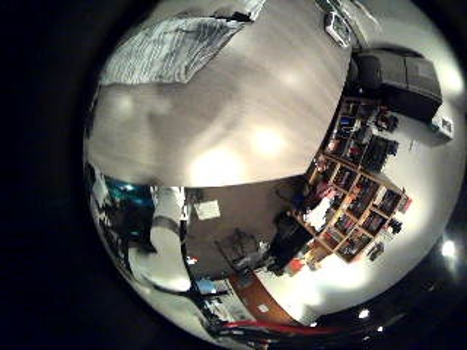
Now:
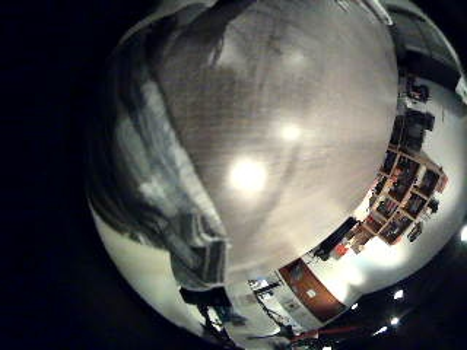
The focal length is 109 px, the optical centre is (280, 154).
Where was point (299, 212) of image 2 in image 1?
[245, 92]
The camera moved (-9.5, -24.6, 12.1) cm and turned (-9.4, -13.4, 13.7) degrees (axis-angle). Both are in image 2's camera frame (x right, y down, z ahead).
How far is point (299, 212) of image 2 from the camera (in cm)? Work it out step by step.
Same point in image 1: (245, 92)
Lens distortion: too large to triangulate
Estimated depth: about 11.8 cm
